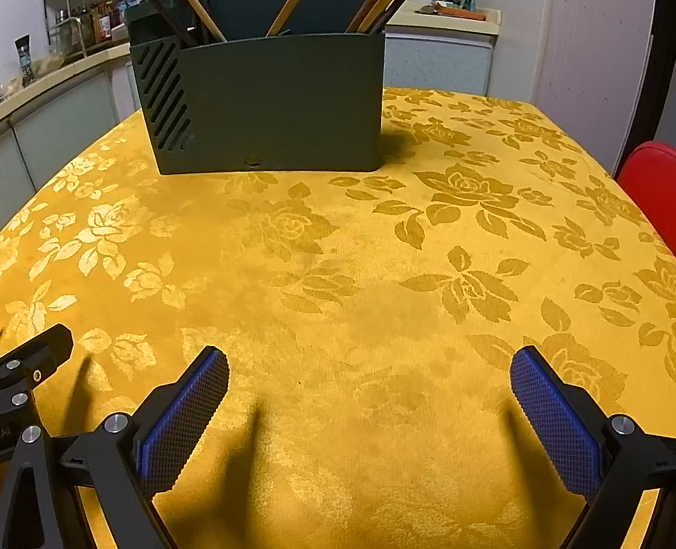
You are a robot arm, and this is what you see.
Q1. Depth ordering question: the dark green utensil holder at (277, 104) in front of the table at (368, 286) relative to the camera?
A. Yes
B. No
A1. B

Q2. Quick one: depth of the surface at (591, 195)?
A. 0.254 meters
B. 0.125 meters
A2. A

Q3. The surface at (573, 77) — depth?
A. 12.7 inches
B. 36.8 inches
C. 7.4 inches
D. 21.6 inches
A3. D

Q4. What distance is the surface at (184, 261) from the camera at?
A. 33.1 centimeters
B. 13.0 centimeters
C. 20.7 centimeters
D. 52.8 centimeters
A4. C

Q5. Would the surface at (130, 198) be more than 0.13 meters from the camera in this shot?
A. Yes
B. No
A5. A

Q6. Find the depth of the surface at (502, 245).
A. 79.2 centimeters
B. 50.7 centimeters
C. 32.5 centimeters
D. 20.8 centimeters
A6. D

